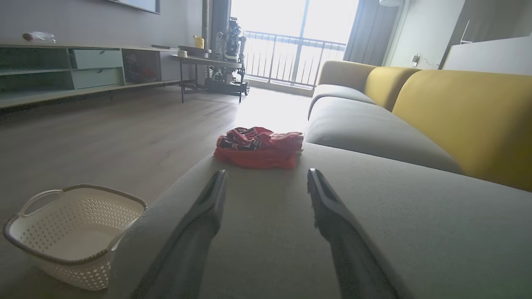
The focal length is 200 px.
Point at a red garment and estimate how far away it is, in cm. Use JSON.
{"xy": [252, 148], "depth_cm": 42.7}
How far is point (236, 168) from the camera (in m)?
0.418
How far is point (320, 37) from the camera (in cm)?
342.4
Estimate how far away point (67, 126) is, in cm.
133.7
